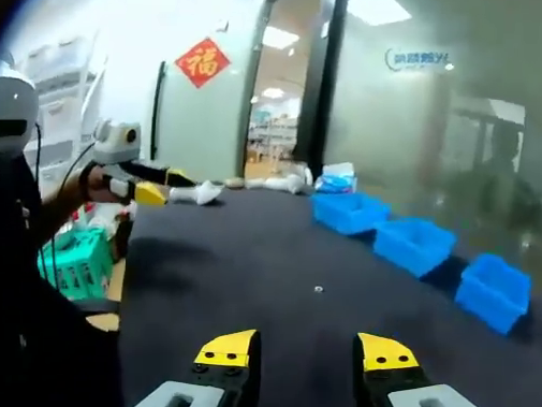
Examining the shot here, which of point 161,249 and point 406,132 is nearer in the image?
point 161,249

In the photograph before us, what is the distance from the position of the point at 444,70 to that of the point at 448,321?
652 millimetres

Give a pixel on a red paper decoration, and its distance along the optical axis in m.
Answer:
[201,60], 1.456 m

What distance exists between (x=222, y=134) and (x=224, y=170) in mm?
290

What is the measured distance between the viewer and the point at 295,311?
22.9 cm

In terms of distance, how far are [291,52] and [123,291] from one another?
1578 mm

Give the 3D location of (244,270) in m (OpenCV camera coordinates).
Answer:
(-0.038, 0.090, 0.302)

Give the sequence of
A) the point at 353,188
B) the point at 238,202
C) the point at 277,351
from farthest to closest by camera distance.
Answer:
the point at 353,188 → the point at 238,202 → the point at 277,351

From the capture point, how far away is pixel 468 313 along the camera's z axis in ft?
0.66

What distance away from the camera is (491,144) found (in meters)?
0.35

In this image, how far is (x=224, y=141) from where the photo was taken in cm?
175.2

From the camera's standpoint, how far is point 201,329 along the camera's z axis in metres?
0.20

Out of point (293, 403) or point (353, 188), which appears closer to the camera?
point (293, 403)

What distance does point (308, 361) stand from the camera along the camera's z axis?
16.5cm

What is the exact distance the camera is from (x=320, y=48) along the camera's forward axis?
2.754 feet

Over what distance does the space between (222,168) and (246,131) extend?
349 millimetres

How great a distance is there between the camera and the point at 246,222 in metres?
0.46

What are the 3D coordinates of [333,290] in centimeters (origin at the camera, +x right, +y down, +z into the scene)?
(7.8, 11.1, 26.8)
